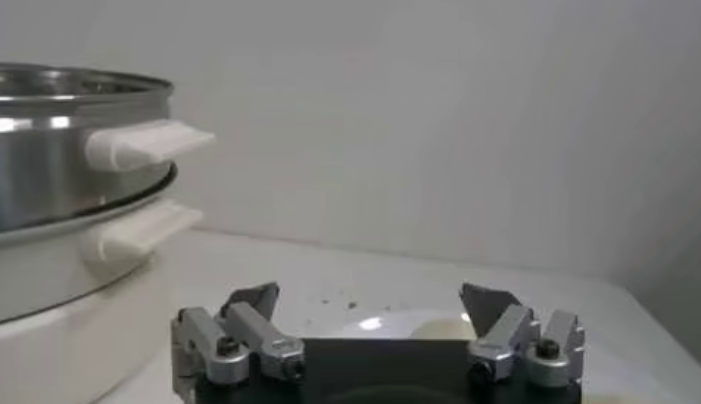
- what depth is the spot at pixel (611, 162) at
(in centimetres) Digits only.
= 58.5
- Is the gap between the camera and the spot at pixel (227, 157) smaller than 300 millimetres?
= no
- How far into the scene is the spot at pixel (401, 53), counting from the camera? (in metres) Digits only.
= 0.578
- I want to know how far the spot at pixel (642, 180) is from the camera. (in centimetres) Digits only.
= 58.7
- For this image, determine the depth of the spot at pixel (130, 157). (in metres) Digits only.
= 0.282
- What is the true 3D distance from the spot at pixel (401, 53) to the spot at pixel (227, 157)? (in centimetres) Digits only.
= 26.4
